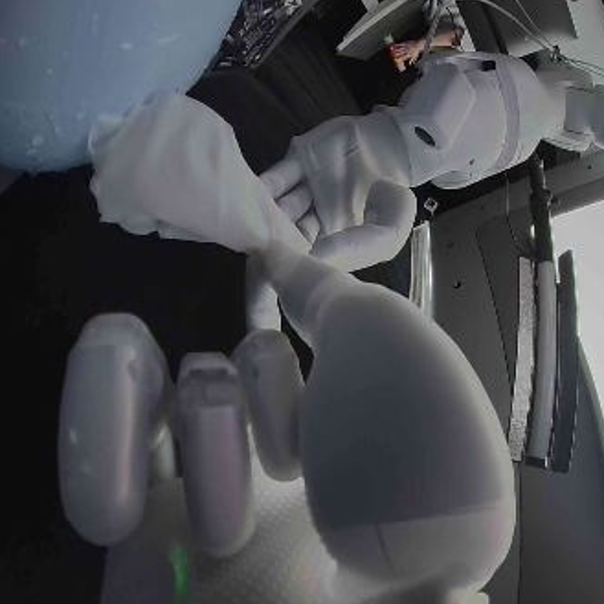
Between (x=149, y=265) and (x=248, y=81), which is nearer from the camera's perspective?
(x=149, y=265)

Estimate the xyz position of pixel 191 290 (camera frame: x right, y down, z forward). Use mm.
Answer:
(-286, -26, 607)

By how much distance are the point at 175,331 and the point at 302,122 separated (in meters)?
1.157

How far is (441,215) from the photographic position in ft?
8.055

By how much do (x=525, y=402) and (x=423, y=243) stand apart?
2.294m

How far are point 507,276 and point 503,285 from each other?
0.089 meters

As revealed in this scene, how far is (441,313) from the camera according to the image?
69.70 inches

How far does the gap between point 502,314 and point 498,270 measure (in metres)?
0.387

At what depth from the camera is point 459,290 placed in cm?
177.3

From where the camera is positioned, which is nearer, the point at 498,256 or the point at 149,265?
the point at 149,265

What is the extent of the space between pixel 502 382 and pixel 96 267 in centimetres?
190.8

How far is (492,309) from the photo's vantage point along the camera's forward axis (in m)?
1.491

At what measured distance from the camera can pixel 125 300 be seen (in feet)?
1.544

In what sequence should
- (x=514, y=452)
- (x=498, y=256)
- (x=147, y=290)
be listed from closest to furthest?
(x=514, y=452), (x=147, y=290), (x=498, y=256)

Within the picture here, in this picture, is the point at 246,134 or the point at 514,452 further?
the point at 246,134

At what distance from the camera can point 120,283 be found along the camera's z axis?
1.537 ft

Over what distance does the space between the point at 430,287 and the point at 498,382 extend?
3.081ft

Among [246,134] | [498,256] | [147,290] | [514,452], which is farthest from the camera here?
[498,256]

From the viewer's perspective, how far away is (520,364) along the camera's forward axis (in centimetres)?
37.2

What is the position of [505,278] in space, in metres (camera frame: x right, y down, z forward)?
(1.597, -0.187, 1.546)

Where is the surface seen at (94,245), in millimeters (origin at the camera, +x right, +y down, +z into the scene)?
(-461, -111, 436)

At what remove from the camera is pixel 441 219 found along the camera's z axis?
7.975 ft

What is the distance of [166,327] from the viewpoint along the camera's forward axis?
53.2cm
